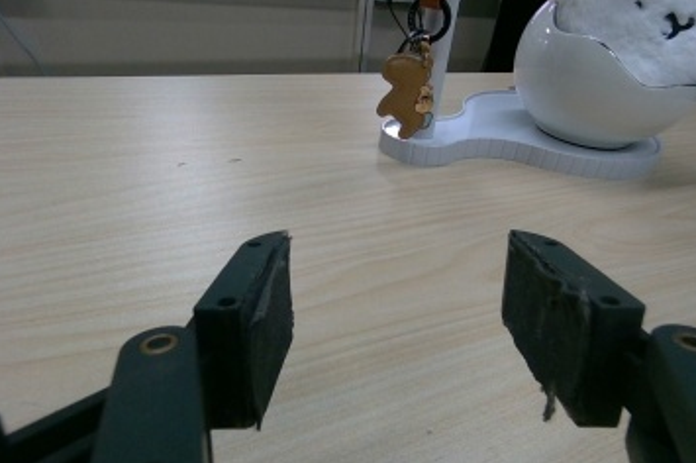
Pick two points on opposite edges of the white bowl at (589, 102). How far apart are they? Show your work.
Real span ≈ 11.8 cm
Edge pixels: (518, 49), (661, 130)
Apparent span = √((661 - 518)² + (130 - 49)²) = 164 px
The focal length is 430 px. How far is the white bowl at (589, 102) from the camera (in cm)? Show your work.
Depth = focal length × real span / apparent span = 430 × 11.8 / 164 = 30.9 cm
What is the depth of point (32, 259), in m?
0.18
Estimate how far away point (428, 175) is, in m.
0.29
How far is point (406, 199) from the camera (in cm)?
25.8
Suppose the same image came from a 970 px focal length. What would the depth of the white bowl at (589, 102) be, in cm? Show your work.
Depth = focal length × real span / apparent span = 970 × 11.8 / 164 = 69.8 cm
